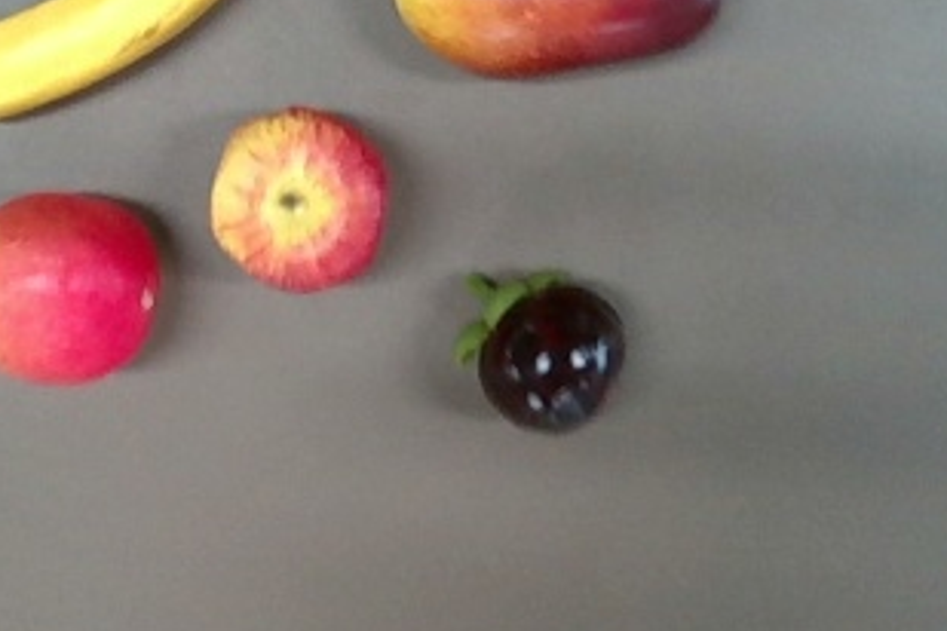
To grasp the small dark fruit located at [543, 341], what opening width is needed (inches)? 2.5 in.
Report the depth value at the banana located at [90, 32]. Use inches. 17.9 in.
